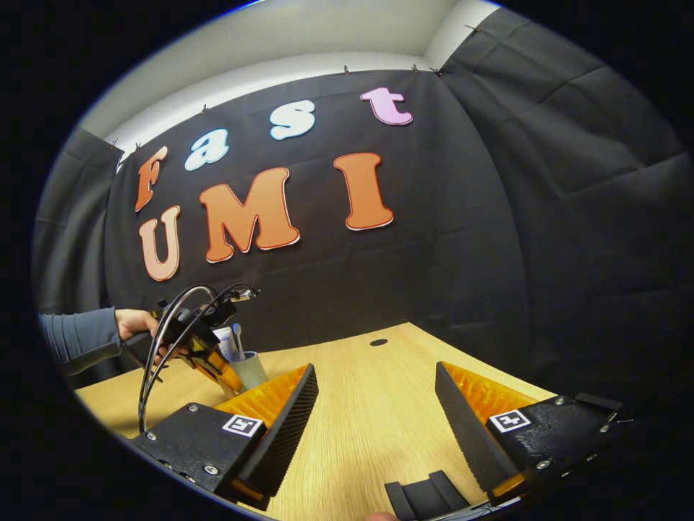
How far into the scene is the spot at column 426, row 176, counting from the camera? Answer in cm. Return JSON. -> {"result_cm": 73.6}
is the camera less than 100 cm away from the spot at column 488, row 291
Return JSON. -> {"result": true}
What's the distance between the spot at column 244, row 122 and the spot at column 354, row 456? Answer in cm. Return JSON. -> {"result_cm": 112.8}
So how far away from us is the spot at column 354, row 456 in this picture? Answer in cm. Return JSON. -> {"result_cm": 18.0}
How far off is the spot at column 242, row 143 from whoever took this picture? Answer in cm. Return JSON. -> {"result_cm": 73.3}
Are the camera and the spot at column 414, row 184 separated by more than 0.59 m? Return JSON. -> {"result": true}
